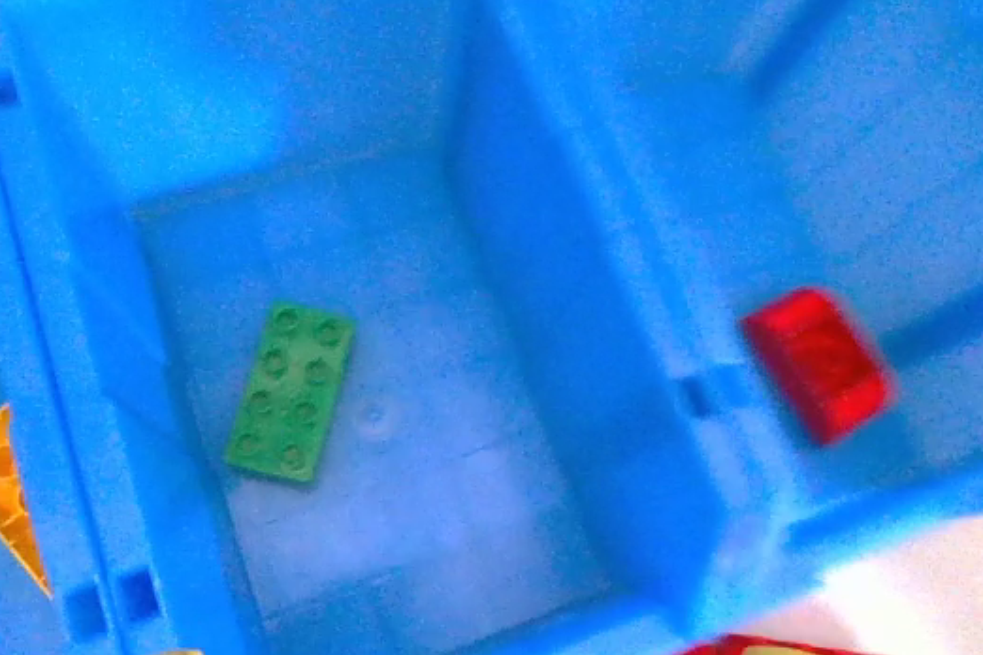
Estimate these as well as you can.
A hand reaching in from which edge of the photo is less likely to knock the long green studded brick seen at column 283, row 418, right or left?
right
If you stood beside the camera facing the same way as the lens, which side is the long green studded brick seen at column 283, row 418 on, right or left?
left
